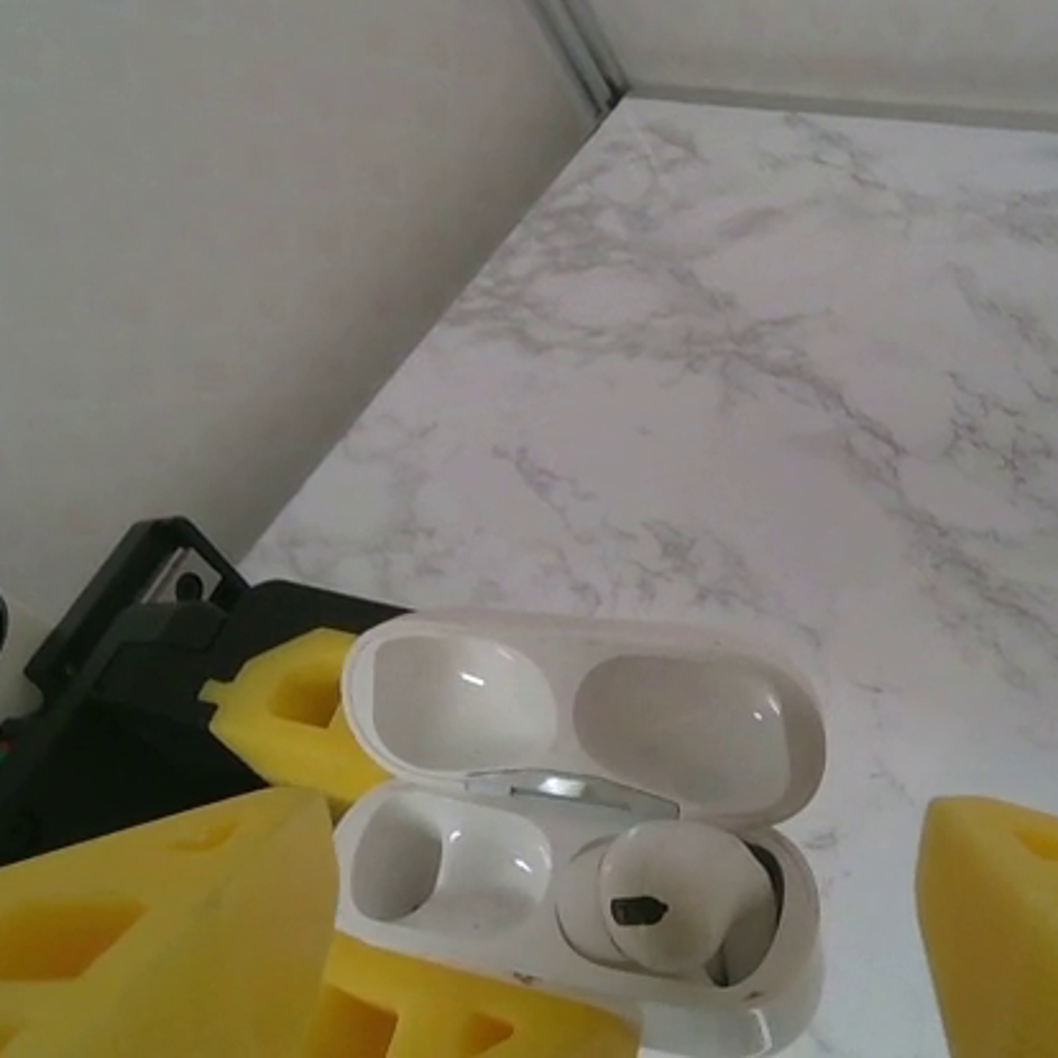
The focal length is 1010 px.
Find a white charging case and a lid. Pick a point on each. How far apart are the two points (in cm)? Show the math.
White charging case: pixel (532, 737), depth ≈ 12.3 cm
Lid: pixel (658, 719), depth ≈ 11.8 cm
Difference in the image plane ≈ 1.6 cm
Depth difference = 12.3 - 11.8 = 0.5 cm
Total distance = sqrt(difference in the image plane^2 + depth difference^2) = sqrt(1.6^2 + 0.5^2) = 1.7 cm
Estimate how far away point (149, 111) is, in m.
0.64
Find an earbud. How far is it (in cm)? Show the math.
Pixel: (675, 898)
Opposite edges: (564, 878), (778, 915)
Size in the image = sqrt((778 - 564)^2 + (915 - 878)^2) = 217 px
Physical size ≈ 2.4 cm
Depth = focal length * physical size / size in the image = 1010 * 2.4 / 217 = 11.2 cm
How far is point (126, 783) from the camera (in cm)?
14.4
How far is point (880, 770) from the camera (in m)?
0.43
